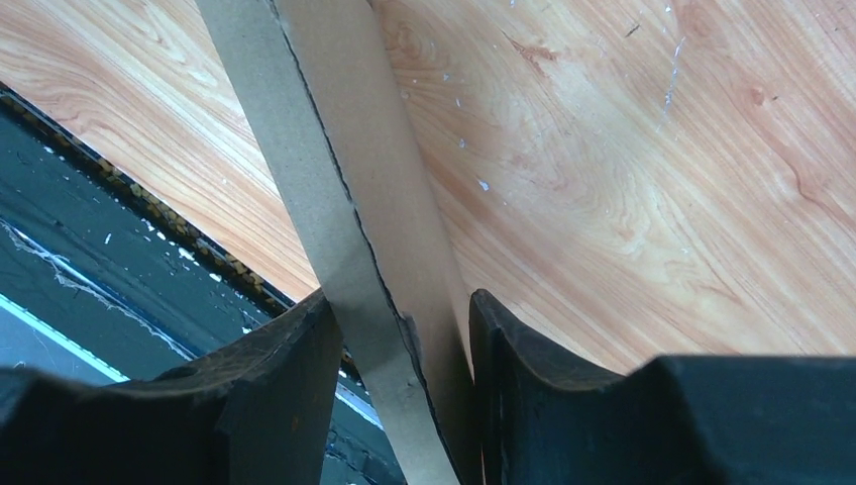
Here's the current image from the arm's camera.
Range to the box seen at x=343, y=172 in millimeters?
100 mm
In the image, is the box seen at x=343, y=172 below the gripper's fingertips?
no
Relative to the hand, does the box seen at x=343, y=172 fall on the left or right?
left
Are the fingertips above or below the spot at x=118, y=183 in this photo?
below
